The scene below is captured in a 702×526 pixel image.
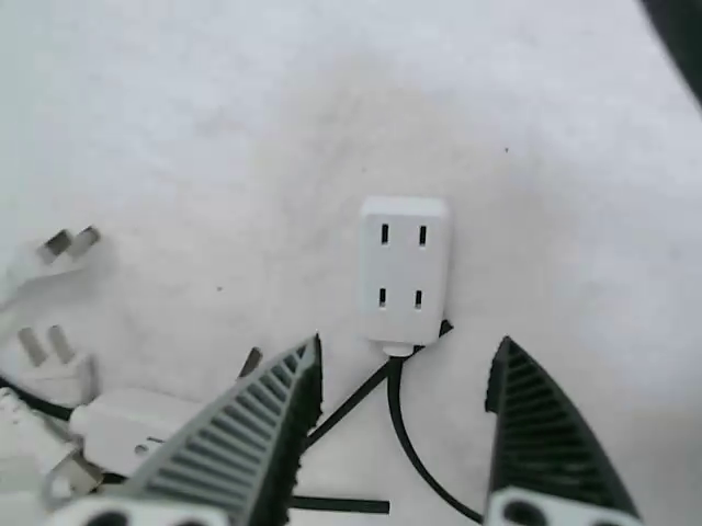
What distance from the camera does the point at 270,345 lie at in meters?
0.185

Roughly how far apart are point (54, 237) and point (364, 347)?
115mm

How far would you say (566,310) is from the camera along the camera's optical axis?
177 mm

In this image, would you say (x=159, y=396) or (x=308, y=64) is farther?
(x=159, y=396)

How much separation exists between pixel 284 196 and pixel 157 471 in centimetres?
9.5

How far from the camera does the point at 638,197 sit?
16.1cm

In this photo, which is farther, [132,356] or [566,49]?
[132,356]

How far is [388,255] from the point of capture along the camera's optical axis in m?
0.170

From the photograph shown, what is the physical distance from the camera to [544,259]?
0.556 feet

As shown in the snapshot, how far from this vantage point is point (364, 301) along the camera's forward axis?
6.93 inches

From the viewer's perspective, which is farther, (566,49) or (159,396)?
(159,396)

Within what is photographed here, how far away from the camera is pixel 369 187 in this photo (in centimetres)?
16.1

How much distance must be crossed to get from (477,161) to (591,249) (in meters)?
0.051

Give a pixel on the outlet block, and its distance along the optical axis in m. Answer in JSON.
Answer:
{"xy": [405, 269], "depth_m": 0.171}

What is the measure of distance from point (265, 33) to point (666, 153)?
127 mm

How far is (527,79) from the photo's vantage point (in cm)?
14.7

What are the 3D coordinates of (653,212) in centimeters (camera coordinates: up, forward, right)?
(1.5, 16.3, 10.1)

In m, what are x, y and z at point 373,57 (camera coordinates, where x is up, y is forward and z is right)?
(0.058, 0.146, 0.009)
